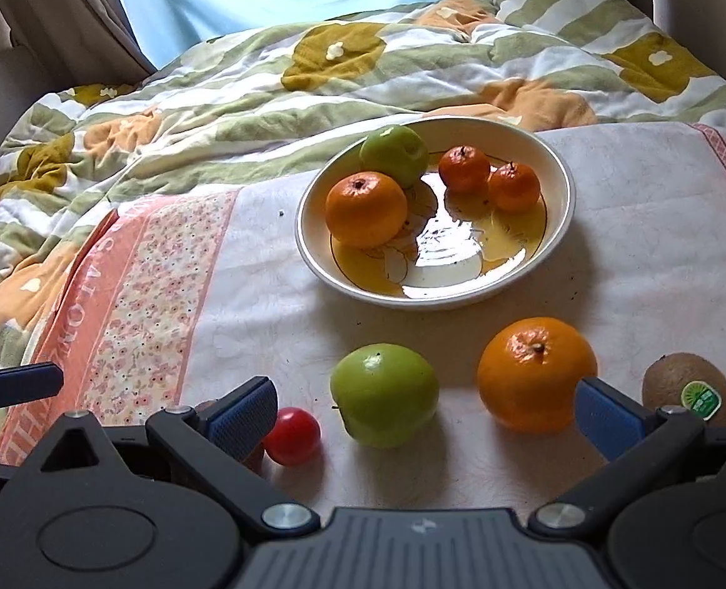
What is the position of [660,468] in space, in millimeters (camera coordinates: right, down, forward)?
(49, 31, 63)

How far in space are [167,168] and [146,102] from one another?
1.420 ft

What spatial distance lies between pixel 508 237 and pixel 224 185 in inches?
25.30

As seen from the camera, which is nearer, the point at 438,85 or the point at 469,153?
the point at 469,153

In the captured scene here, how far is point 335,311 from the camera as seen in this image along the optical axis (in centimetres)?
32.4

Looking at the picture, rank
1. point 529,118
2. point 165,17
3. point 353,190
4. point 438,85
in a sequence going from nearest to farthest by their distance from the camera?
point 353,190 → point 529,118 → point 438,85 → point 165,17

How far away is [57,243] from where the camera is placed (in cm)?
88.9

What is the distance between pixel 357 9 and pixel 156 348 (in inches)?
55.82

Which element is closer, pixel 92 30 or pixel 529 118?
pixel 529 118

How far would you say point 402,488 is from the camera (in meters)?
0.24

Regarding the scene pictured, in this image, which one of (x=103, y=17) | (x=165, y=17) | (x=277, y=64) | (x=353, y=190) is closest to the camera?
(x=353, y=190)

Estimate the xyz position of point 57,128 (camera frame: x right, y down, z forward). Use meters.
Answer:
(-0.941, -0.475, 1.120)

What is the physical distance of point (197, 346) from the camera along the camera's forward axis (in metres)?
0.34

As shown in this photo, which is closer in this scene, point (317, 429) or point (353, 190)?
point (317, 429)

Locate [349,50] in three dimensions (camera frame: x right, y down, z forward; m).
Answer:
(-0.041, -0.532, 0.924)

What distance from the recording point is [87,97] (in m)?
1.25

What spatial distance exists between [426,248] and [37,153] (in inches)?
48.84

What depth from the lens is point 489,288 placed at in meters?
0.26

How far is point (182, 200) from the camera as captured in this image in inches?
19.01

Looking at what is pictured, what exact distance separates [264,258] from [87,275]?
0.21m

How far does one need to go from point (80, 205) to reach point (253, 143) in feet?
1.54

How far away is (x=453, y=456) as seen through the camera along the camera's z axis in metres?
0.24

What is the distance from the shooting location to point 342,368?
0.799 ft
